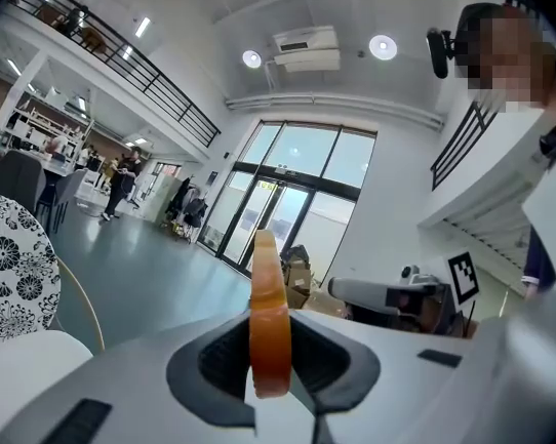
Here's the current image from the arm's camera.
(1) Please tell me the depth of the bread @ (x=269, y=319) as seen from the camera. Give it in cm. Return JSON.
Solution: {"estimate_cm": 8.1}
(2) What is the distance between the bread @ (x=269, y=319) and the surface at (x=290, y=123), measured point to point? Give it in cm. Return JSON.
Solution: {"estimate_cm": 492.3}
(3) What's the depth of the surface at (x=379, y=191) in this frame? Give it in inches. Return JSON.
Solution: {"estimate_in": 105.4}
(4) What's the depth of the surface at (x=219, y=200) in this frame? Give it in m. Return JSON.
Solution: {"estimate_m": 3.991}
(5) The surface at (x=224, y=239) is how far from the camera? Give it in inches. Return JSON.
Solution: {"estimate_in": 141.3}
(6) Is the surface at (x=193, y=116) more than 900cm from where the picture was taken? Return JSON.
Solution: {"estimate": false}
